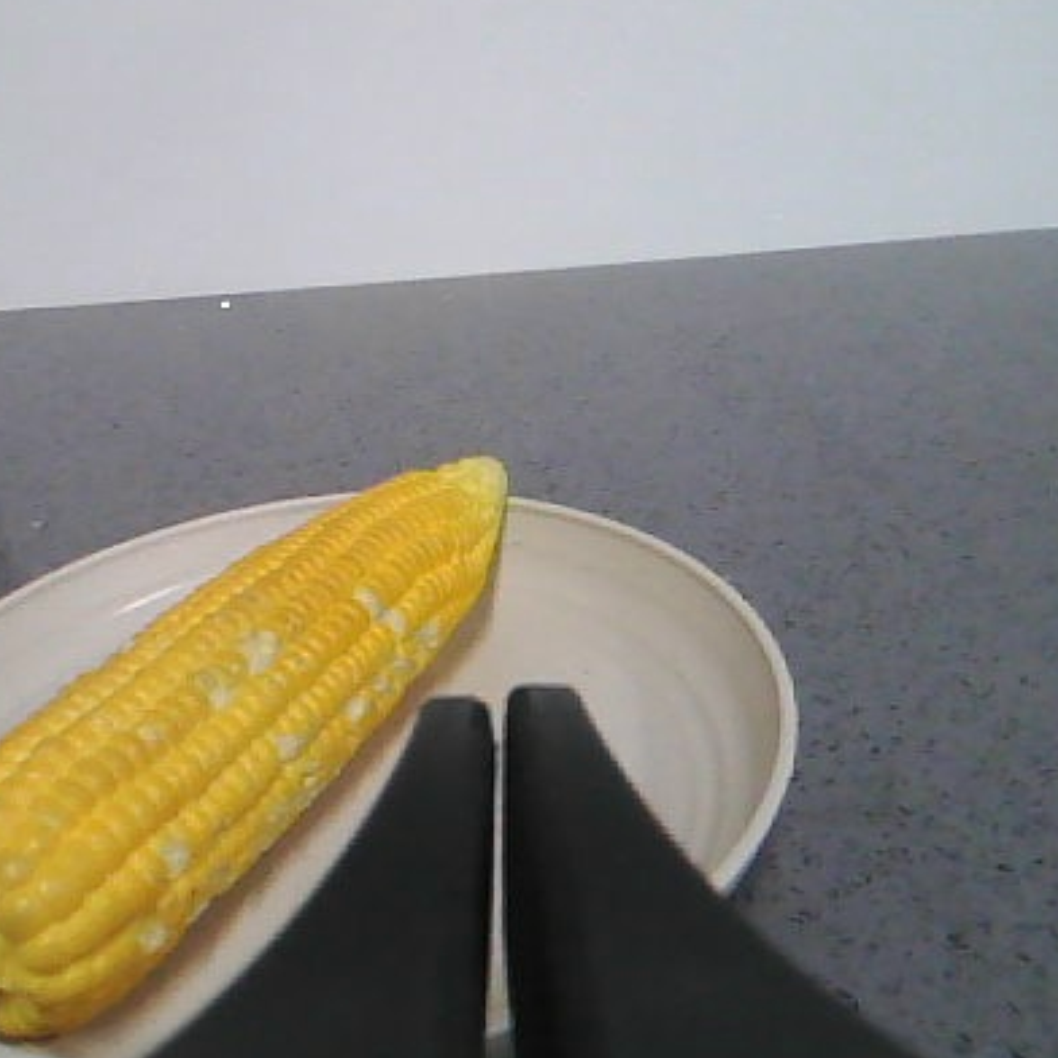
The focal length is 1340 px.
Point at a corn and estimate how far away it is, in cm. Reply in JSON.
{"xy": [52, 873], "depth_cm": 21.7}
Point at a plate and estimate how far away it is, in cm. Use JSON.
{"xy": [597, 608], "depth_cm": 32.4}
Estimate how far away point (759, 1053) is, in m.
0.07
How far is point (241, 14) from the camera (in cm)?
62.0
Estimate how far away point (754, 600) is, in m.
0.35
